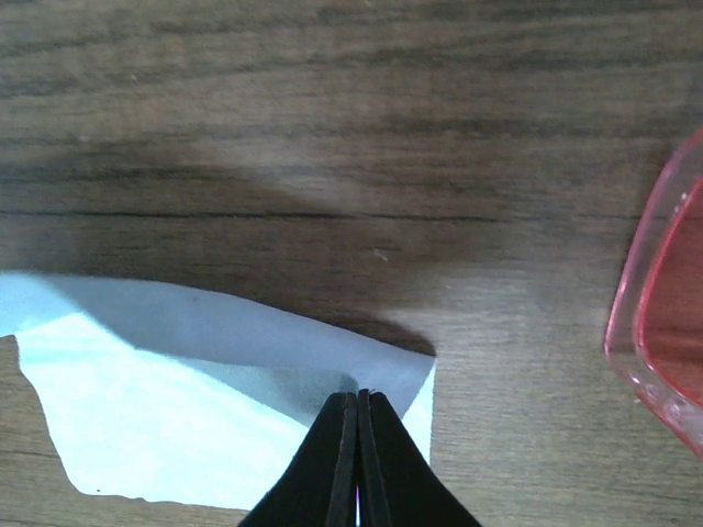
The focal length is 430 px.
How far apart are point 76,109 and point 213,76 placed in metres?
0.04

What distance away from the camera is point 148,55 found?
0.10 m

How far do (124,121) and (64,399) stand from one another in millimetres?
104

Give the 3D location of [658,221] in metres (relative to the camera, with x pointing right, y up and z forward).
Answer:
(0.076, 0.010, 0.104)

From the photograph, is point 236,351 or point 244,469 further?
point 244,469

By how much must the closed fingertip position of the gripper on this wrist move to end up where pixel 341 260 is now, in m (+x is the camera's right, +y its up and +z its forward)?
(-0.004, 0.035, 0.023)

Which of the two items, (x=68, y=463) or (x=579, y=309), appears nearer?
(x=579, y=309)

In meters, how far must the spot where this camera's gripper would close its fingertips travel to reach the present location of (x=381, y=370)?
0.03

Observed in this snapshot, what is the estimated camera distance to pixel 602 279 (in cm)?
11.1

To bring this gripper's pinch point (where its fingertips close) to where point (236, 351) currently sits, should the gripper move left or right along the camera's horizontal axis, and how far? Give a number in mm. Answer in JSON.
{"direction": "left", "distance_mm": 35}

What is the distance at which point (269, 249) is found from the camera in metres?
0.12

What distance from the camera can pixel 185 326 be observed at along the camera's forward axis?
12.9 centimetres

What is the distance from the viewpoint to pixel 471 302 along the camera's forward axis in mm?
118

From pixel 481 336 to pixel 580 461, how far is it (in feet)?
0.18

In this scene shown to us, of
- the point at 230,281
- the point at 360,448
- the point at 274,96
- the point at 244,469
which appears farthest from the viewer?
the point at 244,469

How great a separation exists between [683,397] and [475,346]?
48 millimetres

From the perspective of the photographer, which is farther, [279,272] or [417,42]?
[279,272]

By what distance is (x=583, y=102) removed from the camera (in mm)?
96

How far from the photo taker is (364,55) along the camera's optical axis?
0.324 feet

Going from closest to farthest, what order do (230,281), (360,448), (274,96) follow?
(360,448) < (274,96) < (230,281)

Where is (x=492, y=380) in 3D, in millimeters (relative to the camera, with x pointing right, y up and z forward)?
(43, -35, 127)

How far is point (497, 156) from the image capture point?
10.3 cm

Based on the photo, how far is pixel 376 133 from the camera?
0.10m

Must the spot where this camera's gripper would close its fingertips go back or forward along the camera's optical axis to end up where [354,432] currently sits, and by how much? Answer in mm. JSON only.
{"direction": "back", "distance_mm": 18}

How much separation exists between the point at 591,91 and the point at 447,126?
0.106ft

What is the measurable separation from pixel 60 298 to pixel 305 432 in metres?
0.09

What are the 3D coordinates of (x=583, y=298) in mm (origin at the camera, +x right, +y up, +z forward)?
(63, -9, 114)
